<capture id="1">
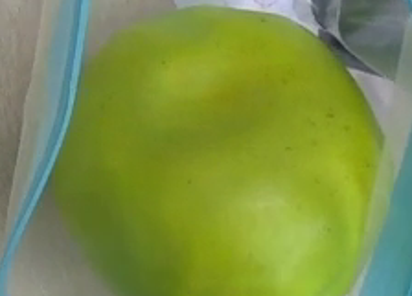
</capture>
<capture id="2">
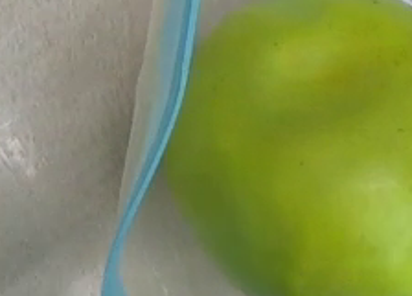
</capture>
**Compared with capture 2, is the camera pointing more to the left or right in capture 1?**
right

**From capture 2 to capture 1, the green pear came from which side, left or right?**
right

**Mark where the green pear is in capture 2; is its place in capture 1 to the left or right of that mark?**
left

